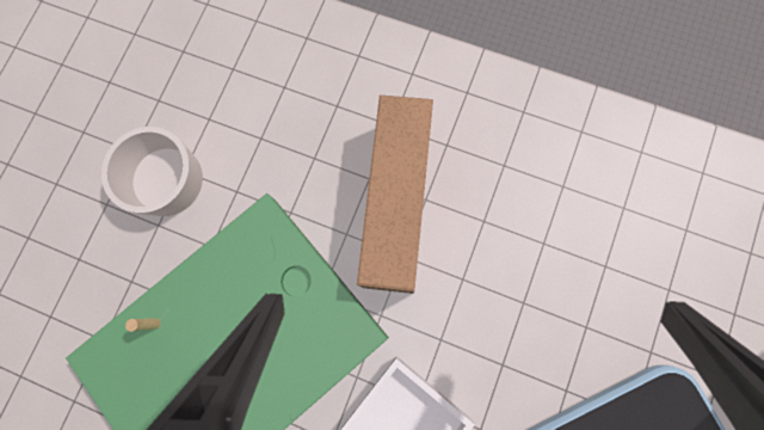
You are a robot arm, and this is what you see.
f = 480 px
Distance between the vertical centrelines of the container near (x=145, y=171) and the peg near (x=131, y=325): 6 cm
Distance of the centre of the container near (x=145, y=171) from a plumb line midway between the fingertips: 13 cm
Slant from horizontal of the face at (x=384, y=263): 0°
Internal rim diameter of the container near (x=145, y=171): 3 cm
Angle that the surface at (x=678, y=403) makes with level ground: 0°
